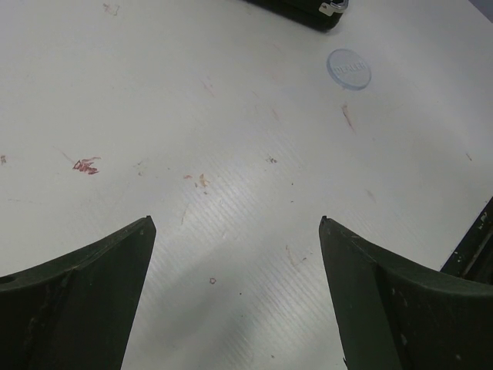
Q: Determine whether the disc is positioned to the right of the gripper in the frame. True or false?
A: true
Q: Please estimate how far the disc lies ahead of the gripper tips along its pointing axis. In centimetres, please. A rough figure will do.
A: 22
